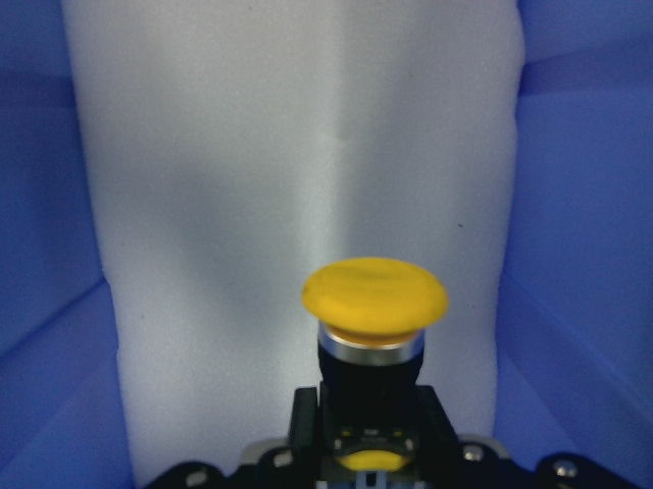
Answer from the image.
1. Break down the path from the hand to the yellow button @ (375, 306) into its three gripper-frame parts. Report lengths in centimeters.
right 0.1 cm; up 4.5 cm; back 2.8 cm
